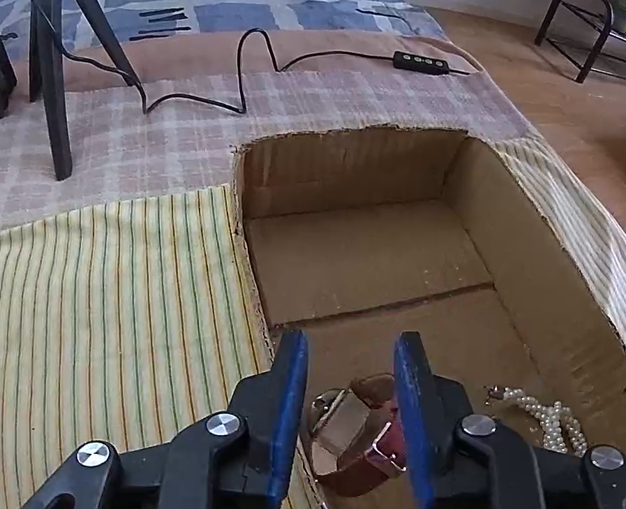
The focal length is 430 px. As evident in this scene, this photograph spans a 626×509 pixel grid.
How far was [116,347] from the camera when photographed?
0.218 metres

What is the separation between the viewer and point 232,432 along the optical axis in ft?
0.257

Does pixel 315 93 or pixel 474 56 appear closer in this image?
pixel 315 93

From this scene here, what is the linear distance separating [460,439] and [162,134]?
1.065 ft

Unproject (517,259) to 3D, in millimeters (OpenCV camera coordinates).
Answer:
(131, 4, 254)

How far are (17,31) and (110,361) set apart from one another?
52.3cm

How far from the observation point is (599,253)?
0.313 m

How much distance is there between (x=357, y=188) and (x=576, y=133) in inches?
46.65

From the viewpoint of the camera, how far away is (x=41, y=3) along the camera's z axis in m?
0.228

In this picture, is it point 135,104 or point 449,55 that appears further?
point 449,55

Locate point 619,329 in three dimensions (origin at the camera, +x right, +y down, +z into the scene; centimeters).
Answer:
(23.6, 6.2, 26.9)

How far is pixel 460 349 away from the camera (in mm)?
242

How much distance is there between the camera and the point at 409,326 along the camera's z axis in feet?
0.808

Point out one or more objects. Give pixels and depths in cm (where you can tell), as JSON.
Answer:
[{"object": "cardboard box", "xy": [590, 302], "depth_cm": 20.5}, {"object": "red-strapped watch", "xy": [357, 438]}, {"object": "long pearl necklace", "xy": [544, 418]}]

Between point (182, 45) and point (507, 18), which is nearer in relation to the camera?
point (182, 45)

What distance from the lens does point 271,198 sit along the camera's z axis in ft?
0.884

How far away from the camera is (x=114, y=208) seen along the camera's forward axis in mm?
265

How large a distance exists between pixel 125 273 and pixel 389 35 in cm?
46.3
